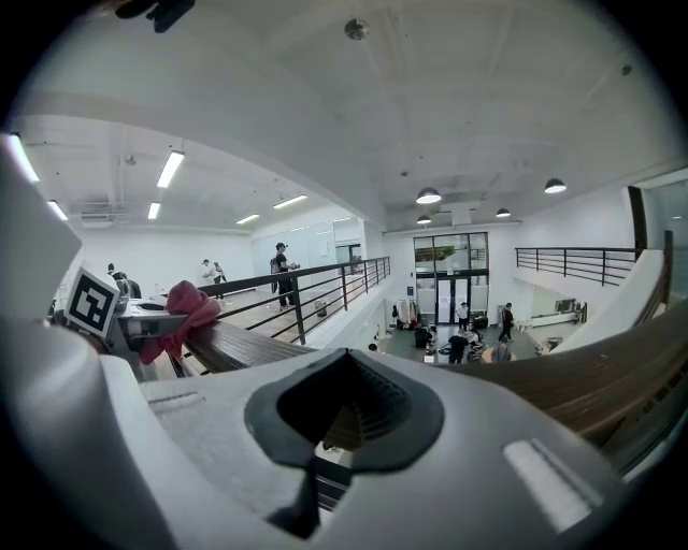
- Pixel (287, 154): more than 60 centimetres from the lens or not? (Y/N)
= Y
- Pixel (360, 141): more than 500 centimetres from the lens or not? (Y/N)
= N
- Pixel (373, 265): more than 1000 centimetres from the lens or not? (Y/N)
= N
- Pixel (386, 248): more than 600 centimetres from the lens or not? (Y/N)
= Y
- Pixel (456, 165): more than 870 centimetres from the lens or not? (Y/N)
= N
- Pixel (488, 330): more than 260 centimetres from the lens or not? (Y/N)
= Y
